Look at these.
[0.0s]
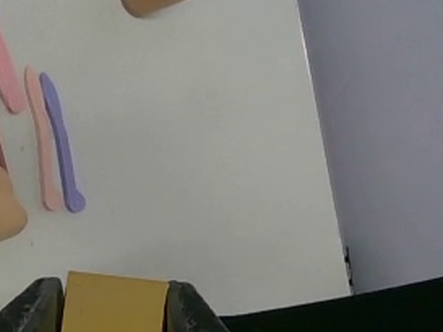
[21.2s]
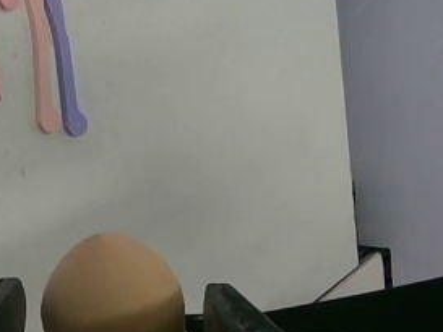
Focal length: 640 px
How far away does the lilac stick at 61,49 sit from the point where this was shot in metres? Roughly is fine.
0.38 meters
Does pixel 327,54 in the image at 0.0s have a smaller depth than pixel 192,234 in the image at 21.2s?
no
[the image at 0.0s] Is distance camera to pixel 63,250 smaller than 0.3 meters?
no
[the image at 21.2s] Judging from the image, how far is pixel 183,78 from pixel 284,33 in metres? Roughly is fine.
0.14 meters
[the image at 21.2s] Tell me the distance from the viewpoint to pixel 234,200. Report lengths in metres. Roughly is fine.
0.53 meters
